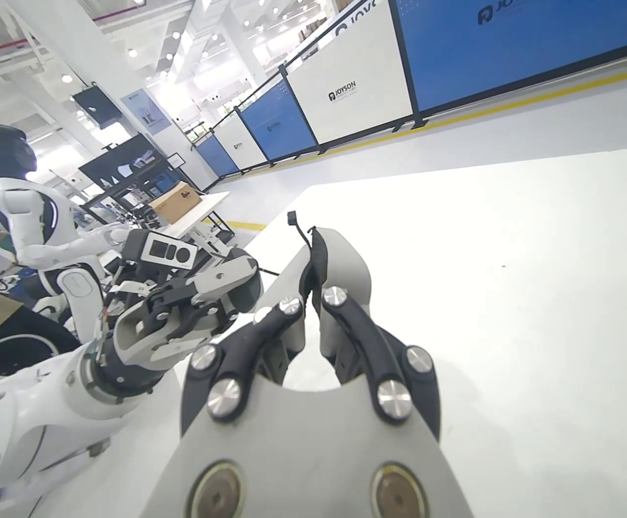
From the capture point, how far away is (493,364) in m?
0.200

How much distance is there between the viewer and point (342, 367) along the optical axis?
8.6cm

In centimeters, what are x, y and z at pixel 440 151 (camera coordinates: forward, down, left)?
(161.5, -68.0, -82.8)

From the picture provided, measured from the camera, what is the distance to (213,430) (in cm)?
5.1

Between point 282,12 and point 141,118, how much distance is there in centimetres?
332.0

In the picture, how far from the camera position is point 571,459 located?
14.5 cm

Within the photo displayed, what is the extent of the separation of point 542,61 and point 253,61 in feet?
15.466

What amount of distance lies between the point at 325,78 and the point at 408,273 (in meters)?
2.570

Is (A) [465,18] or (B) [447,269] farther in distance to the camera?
(A) [465,18]

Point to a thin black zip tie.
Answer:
(299, 229)

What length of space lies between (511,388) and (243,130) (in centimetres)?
387.9

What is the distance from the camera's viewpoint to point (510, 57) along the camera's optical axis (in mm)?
1453

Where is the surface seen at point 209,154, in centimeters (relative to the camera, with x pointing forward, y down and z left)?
(396.1, -162.1, 217.4)

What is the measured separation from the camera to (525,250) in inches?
10.02

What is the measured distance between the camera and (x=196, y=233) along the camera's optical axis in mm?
1680

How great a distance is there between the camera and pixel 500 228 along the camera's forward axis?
0.949 ft

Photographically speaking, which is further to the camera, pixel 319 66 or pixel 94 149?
pixel 94 149

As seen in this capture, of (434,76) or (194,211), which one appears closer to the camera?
(194,211)
